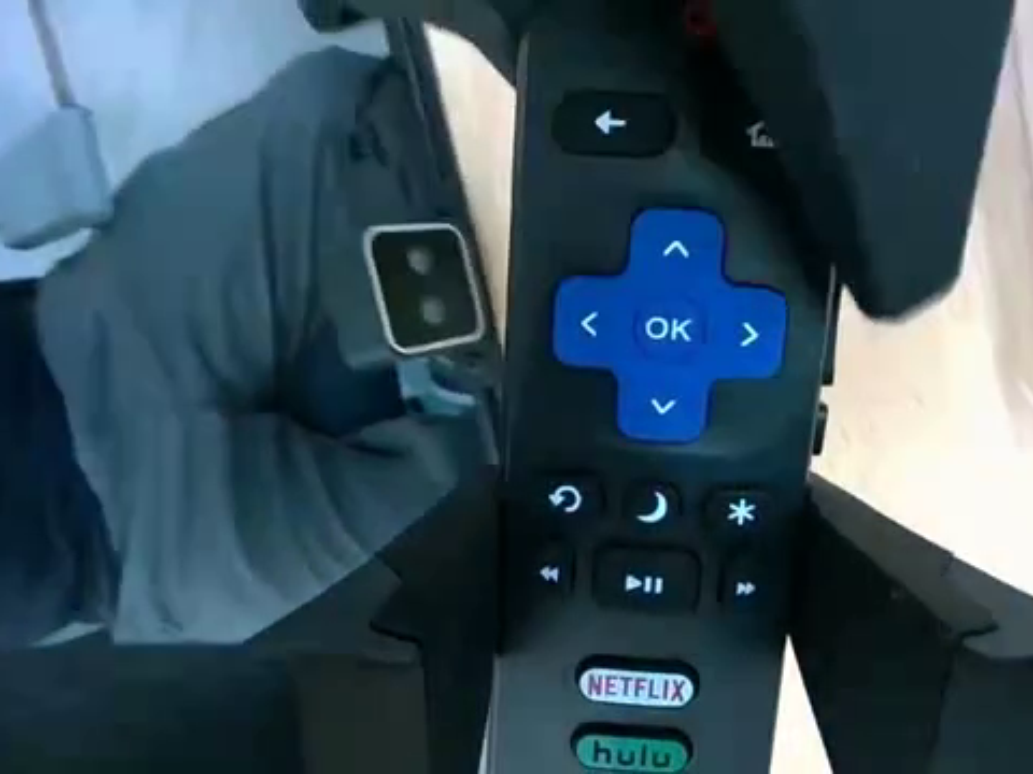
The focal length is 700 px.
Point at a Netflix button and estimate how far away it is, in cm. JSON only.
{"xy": [635, 689], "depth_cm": 9.7}
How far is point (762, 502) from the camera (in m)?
0.09
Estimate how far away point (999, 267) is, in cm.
20.1
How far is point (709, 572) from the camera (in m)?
0.09
